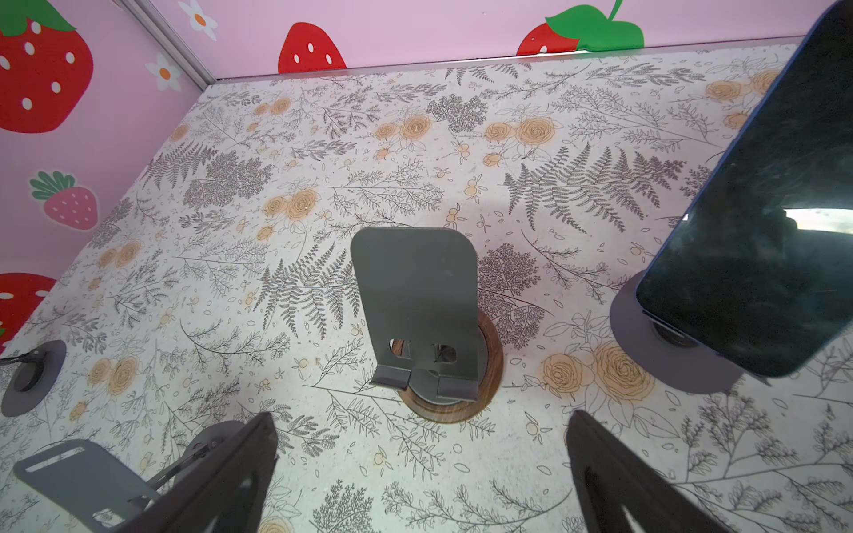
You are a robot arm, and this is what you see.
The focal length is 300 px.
Which side would I find the wooden disc located at (493,369) on relative to my fingers, left or right? right
What's the distance between the gripper's fingertips and the empty stand located at (416,296), in m? 0.076 m
How far must you still advance to be level with the wooden disc located at (493,369), in m? 0.108 m
